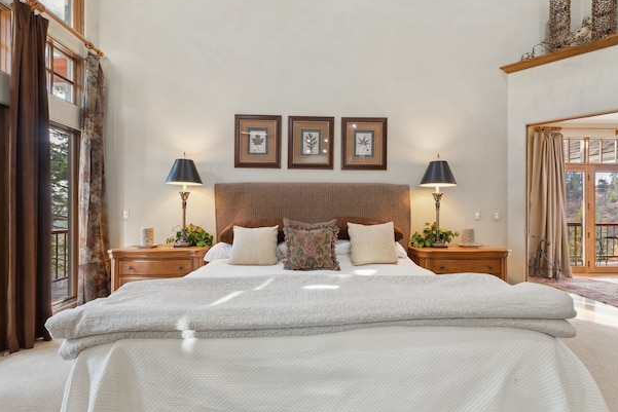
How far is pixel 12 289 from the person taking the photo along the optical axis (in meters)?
2.58

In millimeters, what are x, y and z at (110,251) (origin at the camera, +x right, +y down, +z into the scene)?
(-1960, 447, 3273)

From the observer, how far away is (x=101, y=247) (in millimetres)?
3631

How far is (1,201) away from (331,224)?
2713 millimetres

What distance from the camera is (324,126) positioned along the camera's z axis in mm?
3865

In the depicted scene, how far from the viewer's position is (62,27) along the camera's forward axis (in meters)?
3.30

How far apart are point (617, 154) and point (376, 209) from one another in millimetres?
5025

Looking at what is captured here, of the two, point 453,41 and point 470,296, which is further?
point 453,41

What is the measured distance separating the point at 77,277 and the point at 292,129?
2.88 m

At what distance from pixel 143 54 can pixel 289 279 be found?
131 inches

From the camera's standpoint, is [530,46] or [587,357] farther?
[530,46]

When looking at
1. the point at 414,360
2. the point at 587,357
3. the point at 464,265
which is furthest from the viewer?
the point at 464,265

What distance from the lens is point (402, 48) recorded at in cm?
389

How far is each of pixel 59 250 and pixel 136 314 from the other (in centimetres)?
281

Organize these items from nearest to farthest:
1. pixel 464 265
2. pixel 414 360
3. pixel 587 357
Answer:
pixel 414 360 → pixel 587 357 → pixel 464 265

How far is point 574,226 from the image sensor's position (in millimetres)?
5753

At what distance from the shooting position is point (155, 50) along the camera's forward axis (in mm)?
3816

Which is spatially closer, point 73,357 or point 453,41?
point 73,357

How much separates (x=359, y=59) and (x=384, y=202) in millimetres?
1707

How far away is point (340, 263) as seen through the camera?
299 cm

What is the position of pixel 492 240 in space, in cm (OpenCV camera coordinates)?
(220, 42, 398)

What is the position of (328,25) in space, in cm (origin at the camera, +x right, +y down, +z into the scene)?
(23, -211, 386)

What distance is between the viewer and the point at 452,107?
155 inches
